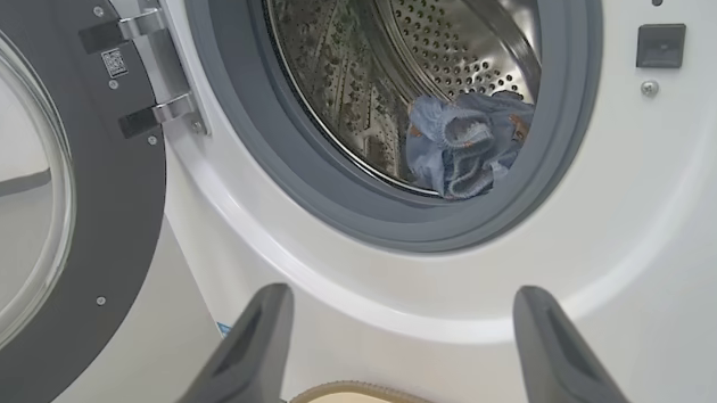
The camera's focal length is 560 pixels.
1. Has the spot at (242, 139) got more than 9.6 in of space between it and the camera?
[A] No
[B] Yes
[B] Yes
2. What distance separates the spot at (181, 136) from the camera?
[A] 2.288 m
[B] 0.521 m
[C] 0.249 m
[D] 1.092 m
[B] 0.521 m
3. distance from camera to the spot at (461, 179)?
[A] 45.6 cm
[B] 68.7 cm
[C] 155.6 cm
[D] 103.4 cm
[A] 45.6 cm
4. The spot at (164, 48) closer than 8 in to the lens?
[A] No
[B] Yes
[A] No
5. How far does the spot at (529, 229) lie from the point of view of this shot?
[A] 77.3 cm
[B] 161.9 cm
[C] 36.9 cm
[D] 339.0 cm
[C] 36.9 cm
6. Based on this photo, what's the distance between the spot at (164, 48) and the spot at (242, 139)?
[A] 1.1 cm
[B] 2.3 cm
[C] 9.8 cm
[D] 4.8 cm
[C] 9.8 cm
